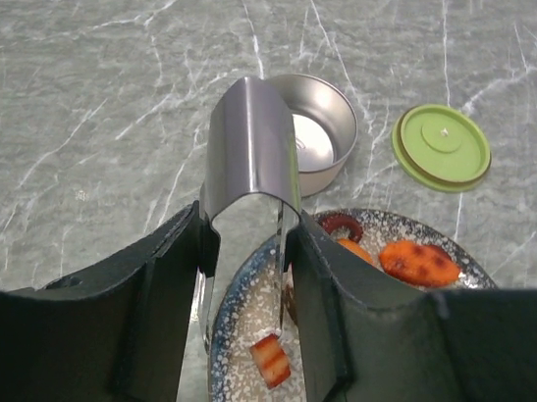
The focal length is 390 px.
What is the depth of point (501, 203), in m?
0.420
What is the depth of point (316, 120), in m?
0.427
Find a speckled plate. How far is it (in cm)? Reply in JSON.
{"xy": [243, 321], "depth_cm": 32.2}
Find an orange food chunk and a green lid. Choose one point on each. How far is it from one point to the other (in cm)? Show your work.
Orange food chunk: at (420, 265), depth ~ 34.6 cm
Green lid: at (440, 146), depth ~ 43.4 cm
Offset across the image ~ 12.7 cm
Depth offset = 43.4 - 34.6 = 8.8 cm
Straight-line distance = sqrt(offset across the image**2 + depth offset**2) = sqrt(12.7**2 + 8.8**2) = 15.5 cm
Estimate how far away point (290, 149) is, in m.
0.144
